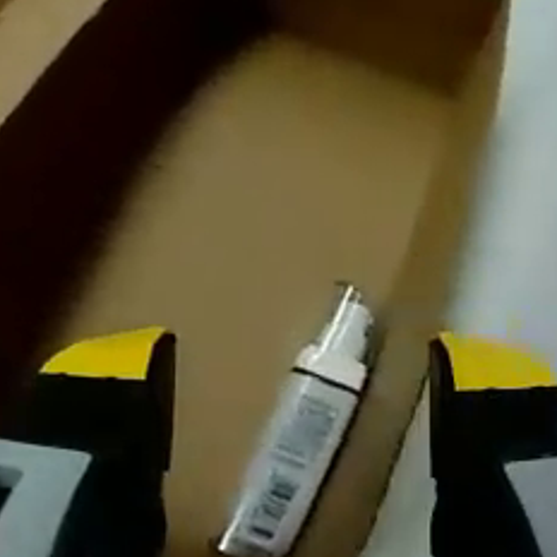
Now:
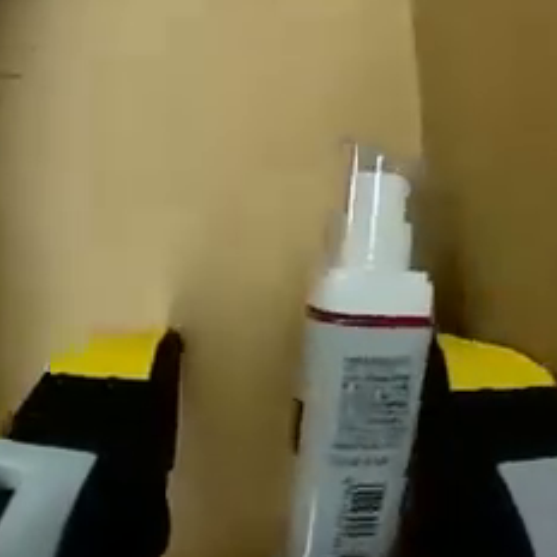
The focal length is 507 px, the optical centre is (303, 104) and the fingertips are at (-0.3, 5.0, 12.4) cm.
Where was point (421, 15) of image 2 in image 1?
[421, 224]
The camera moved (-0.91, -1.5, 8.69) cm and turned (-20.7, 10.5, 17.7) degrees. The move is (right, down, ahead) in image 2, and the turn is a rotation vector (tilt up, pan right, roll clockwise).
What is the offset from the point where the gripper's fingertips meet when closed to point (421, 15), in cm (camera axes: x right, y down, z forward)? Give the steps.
Same point in image 1: (421, 224)
Lens distortion: too large to triangulate
Depth by eye: about 15.4 cm
Right of the camera: about 3.7 cm
Down from the camera: about -2.8 cm
From the fingertips = (right, down, depth) - fingertips = (3.7, -2.8, 15.4) - (-0.3, 5.0, 12.4) = (4.0, -7.8, 3.0) cm
Is that point where the fingertips would close? no
